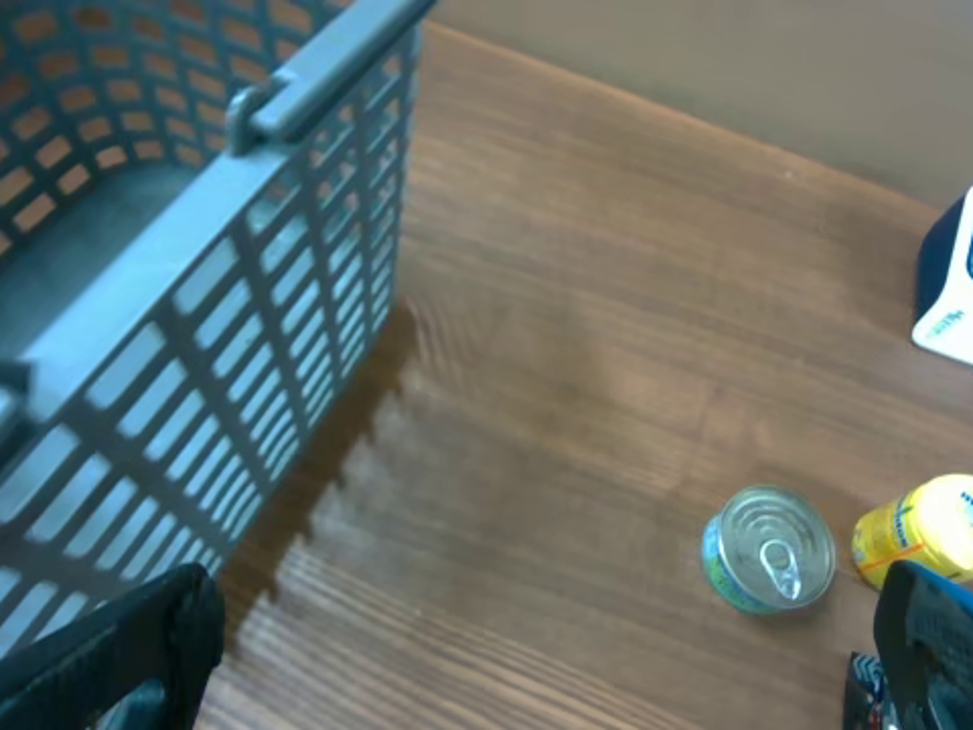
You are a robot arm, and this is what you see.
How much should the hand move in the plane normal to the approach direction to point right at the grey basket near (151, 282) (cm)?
left: 9.7, up: 2.0
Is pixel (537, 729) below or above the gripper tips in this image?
below
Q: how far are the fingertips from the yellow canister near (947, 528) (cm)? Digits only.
35.0
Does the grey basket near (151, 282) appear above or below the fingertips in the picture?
above
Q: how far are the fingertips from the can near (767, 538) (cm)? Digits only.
34.6
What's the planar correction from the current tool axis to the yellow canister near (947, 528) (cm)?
right: 22.0, down: 16.7
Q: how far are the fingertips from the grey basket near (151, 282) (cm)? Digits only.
12.8
